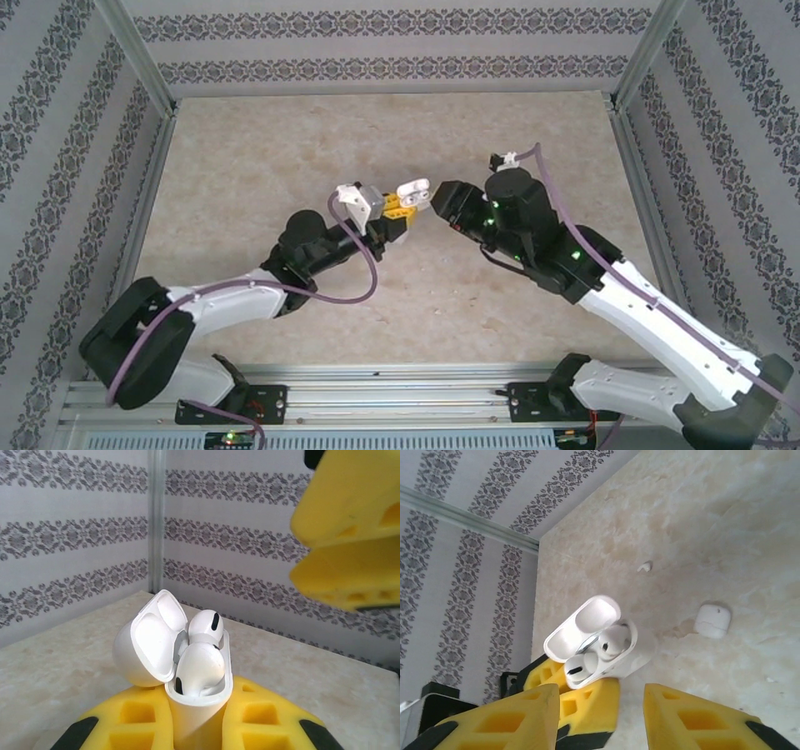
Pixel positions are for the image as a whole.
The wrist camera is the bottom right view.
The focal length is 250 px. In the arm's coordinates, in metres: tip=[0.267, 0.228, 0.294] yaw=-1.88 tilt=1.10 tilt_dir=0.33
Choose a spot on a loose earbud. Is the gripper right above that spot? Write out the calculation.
Loose earbud: at (646, 566)
Spot straight below the gripper: (794, 691)
Error right in the image: about -0.179 m
Error up in the image: about 0.223 m
Image right, in the arm's axes = (cos(yaw), sin(yaw)) = (cos(-1.88), sin(-1.88)) = (-0.304, -0.953)
Image up, in the arm's axes = (-sin(yaw), cos(yaw)) = (0.953, -0.304)
Move = error right * image right + error up * image up = -0.179 * (-0.304, -0.953) + 0.223 * (0.953, -0.304) = (0.267, 0.103) m
New position = tip + move = (0.267, 0.228) + (0.267, 0.103) = (0.534, 0.331) m
Length of the move = sqrt(0.267^2 + 0.103^2) = 0.286 m
Lined up (within 0.02 m)? 0.286 >= 0.02, so no
